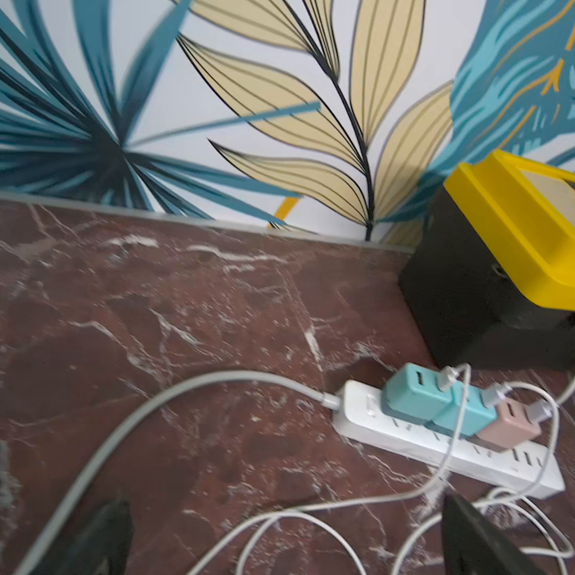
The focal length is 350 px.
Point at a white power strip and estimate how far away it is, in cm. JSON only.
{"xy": [509, 470], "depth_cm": 32.0}
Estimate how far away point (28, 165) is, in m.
0.376
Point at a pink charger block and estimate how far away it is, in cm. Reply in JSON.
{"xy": [512, 428], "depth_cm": 29.3}
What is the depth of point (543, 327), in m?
0.322
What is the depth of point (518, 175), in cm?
32.8
